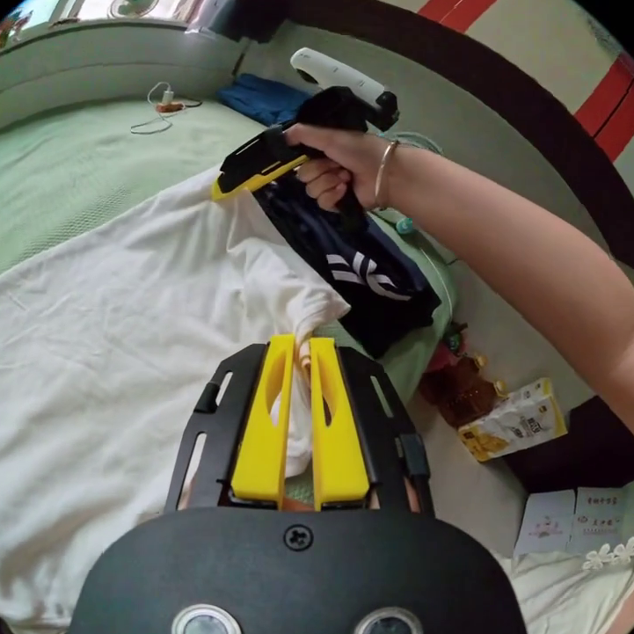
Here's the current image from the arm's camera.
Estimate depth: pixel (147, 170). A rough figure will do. 0.37 m
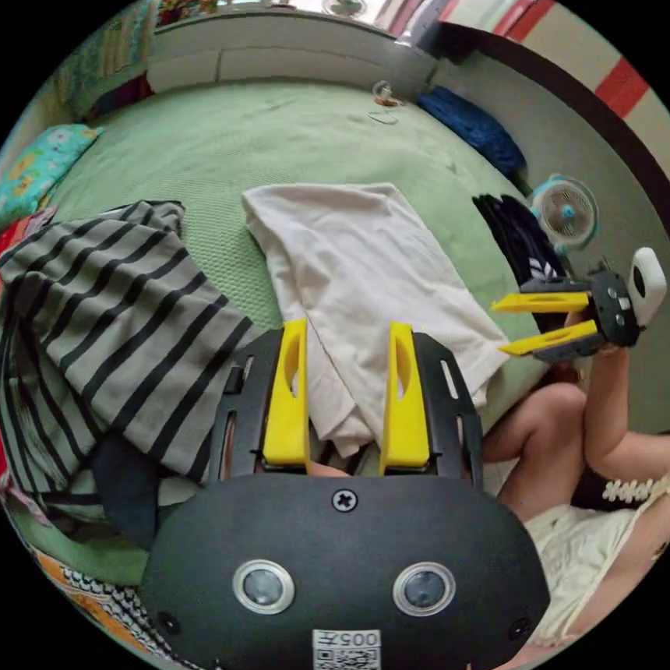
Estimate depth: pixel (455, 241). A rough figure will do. 0.34 m
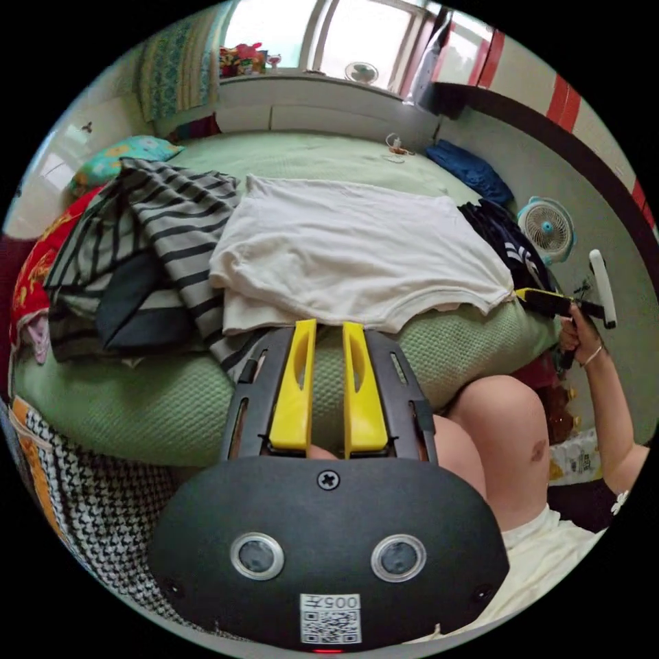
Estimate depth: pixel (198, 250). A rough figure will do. 0.18 m
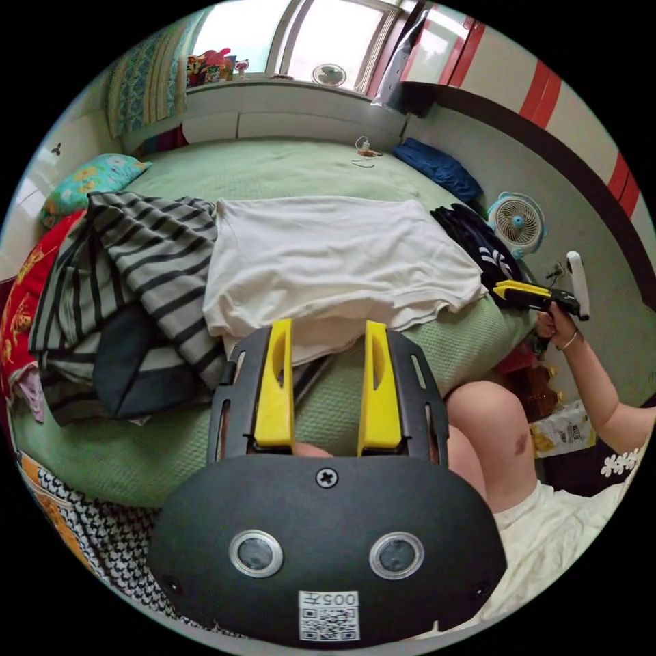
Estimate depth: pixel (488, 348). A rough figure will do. 0.31 m
